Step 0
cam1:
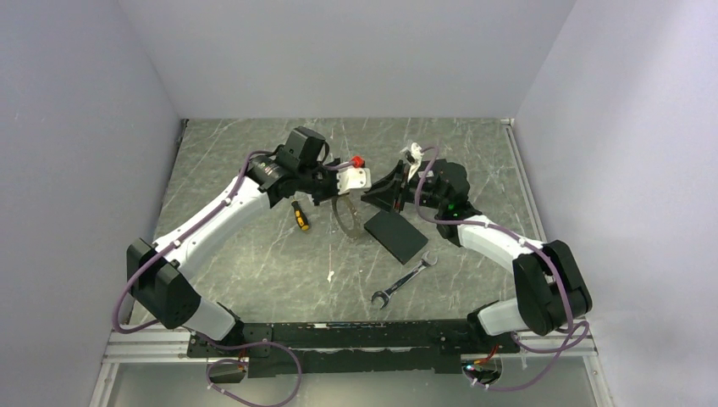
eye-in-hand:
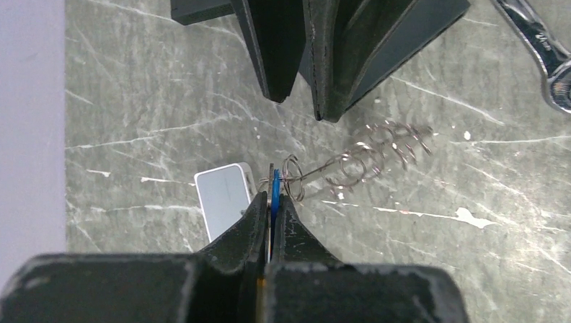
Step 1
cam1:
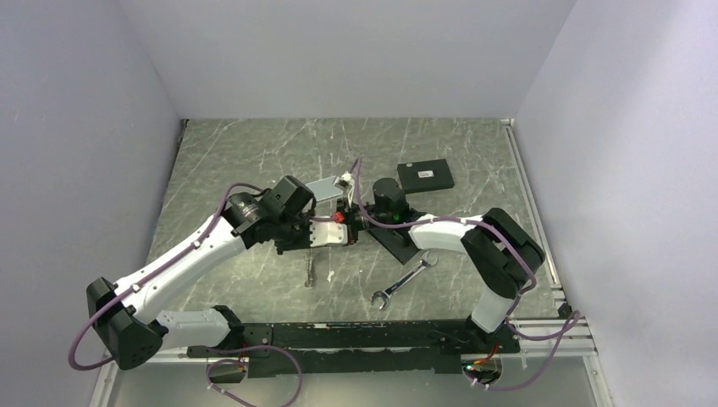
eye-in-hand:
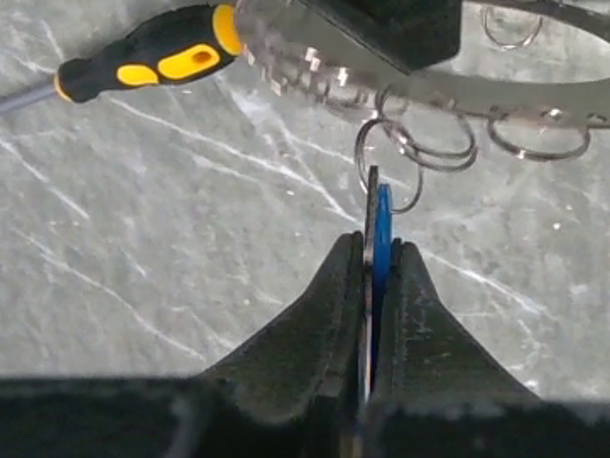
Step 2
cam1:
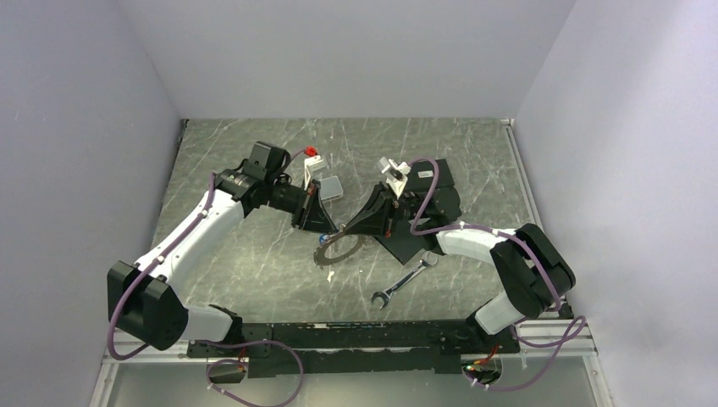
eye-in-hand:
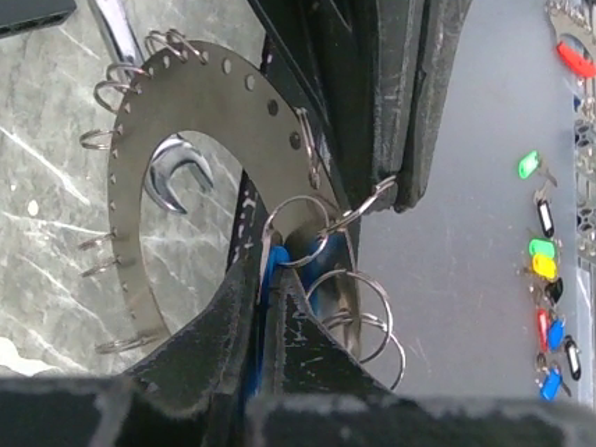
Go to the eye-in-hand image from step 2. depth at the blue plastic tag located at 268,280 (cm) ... 13.0
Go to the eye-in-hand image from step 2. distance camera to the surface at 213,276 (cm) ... 41.0
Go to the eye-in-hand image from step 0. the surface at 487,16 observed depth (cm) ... 29.3
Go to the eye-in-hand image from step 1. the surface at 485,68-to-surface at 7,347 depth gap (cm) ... 22.6
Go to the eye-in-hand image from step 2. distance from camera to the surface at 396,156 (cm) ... 13.1
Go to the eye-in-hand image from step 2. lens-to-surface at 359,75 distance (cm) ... 13.0
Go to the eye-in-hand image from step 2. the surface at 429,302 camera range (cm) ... 55.1
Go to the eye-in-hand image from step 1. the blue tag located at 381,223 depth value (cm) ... 12.8
